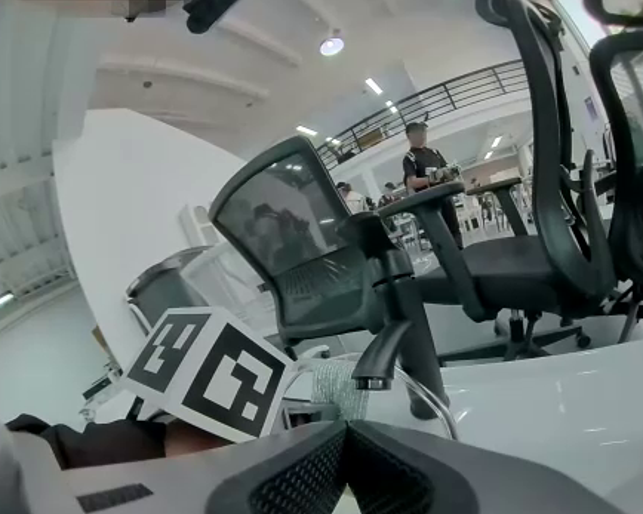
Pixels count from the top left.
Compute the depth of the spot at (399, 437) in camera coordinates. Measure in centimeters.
6.6 centimeters
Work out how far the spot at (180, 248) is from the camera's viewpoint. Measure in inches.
94.3 inches
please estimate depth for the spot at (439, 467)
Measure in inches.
1.7 inches
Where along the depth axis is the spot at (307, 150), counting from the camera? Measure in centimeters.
55.5 centimeters
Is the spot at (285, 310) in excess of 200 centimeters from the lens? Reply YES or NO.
NO
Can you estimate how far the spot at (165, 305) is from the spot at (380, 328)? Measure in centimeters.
123.0 centimeters
